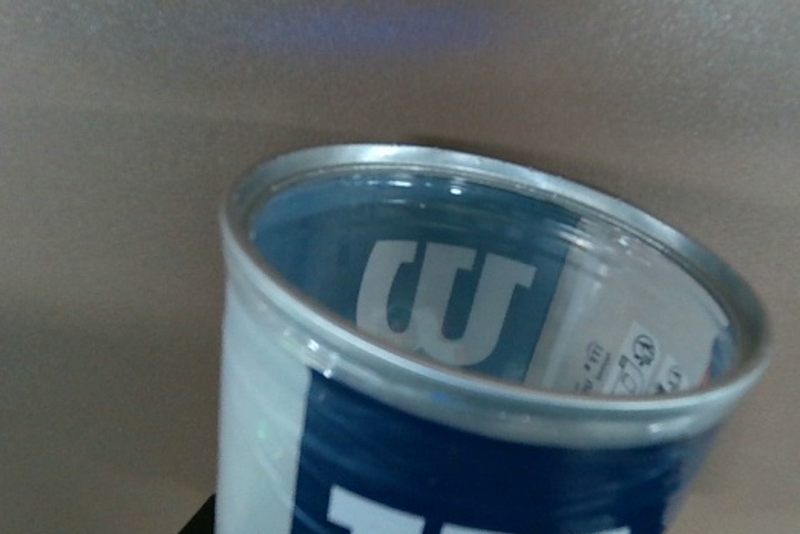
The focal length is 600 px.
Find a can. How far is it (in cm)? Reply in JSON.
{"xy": [491, 477], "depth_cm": 7.9}
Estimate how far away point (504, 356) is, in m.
0.143
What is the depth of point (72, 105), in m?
0.125
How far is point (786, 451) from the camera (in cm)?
15.4
